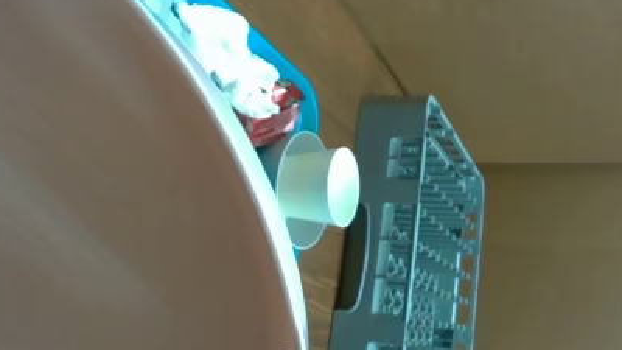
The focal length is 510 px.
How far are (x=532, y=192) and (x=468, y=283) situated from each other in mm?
303

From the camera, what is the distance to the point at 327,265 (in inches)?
26.46

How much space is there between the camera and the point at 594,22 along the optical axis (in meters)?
0.663

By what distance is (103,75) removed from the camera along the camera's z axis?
4.37 inches

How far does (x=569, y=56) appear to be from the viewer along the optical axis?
0.750 meters

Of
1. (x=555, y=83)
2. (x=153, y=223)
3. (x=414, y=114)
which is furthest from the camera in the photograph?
(x=555, y=83)

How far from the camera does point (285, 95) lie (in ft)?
1.667

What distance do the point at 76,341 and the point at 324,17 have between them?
22.97 inches

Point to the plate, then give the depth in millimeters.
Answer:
(8, 227), 127 millimeters

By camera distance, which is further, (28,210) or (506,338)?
(506,338)

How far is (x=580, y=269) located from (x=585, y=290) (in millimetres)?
44

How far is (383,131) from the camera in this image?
735 millimetres

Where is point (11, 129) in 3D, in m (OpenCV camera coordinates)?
(-0.073, -0.011, 0.122)

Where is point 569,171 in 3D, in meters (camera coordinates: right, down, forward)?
(0.599, -0.006, 1.173)

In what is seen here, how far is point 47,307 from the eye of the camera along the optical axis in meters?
0.128

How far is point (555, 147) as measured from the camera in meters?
1.093

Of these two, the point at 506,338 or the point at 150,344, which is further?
the point at 506,338

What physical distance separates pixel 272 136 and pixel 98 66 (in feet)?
1.256
